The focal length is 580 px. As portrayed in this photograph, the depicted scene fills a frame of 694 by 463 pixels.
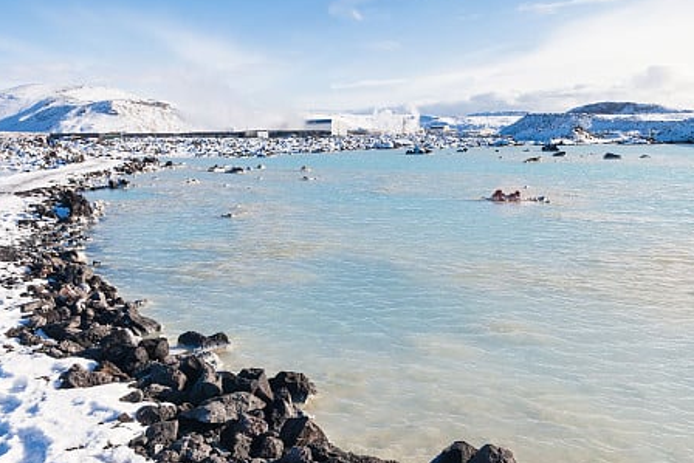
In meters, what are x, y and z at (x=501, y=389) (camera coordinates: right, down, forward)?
(2.48, 2.56, 9.15)

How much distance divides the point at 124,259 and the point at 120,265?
974mm

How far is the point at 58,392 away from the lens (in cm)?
829

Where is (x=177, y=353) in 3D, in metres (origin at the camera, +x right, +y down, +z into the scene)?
(-3.15, 2.30, 10.81)

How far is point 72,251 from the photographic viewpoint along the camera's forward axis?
65.2 ft

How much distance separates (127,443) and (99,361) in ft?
9.94

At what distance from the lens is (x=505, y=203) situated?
106ft

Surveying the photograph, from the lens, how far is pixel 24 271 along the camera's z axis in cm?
1577

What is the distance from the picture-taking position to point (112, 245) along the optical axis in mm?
22607

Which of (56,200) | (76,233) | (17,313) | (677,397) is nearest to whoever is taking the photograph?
(677,397)

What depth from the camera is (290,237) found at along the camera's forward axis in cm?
2306

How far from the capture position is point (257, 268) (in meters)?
17.8

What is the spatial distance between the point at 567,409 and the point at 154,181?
149 ft

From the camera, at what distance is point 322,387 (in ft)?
31.2

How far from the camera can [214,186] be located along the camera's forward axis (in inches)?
1788

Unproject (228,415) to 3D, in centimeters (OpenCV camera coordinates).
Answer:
(-157, 246, 763)

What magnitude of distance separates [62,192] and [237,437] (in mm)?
29077

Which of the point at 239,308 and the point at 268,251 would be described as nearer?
the point at 239,308

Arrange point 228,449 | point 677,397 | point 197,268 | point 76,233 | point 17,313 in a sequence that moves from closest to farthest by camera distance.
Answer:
1. point 228,449
2. point 677,397
3. point 17,313
4. point 197,268
5. point 76,233

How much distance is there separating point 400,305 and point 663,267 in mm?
8594

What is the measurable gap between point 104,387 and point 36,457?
211cm

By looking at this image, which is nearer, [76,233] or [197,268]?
[197,268]
